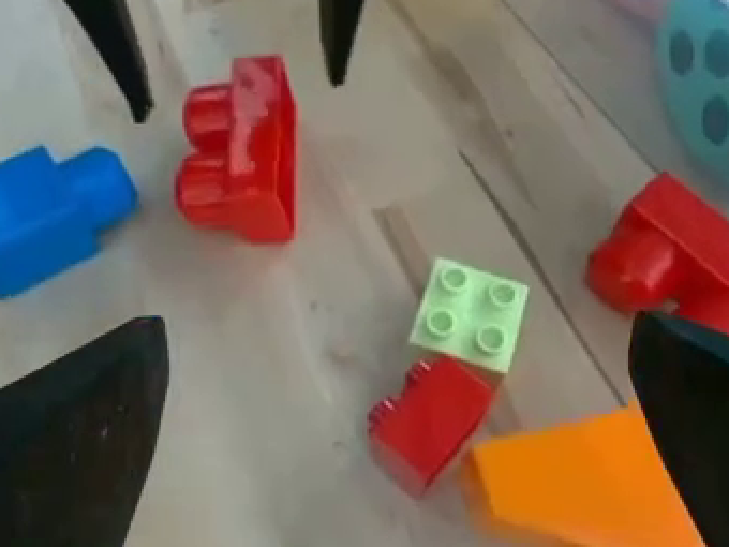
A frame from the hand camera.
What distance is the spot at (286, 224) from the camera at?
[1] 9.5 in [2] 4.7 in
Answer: 1
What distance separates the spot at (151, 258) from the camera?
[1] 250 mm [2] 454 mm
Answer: 1
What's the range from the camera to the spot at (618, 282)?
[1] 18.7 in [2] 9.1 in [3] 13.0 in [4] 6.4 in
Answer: 2
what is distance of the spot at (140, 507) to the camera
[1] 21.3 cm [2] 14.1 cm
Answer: 1
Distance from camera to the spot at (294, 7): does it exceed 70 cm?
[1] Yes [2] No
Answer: 2
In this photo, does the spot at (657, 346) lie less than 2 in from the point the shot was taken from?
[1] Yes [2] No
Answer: 2
